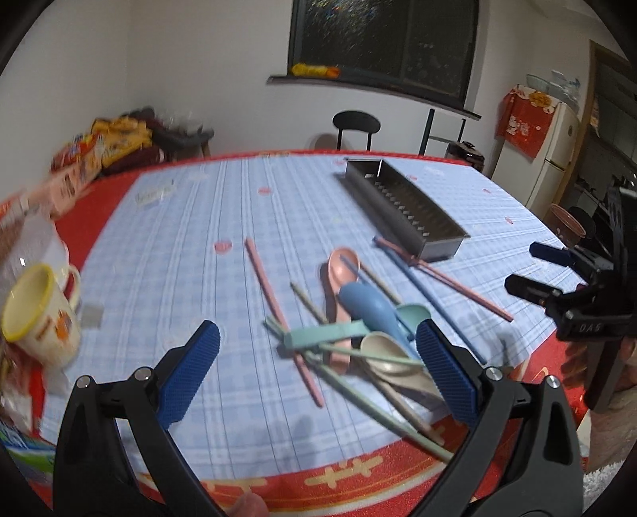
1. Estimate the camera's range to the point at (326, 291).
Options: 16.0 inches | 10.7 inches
10.7 inches
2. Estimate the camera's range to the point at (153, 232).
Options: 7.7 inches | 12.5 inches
12.5 inches
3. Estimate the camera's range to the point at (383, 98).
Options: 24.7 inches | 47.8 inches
47.8 inches
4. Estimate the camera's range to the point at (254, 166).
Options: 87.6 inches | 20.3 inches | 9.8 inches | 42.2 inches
20.3 inches
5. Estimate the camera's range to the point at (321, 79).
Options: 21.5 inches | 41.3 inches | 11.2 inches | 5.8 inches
41.3 inches
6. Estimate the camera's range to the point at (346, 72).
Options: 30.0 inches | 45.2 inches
45.2 inches
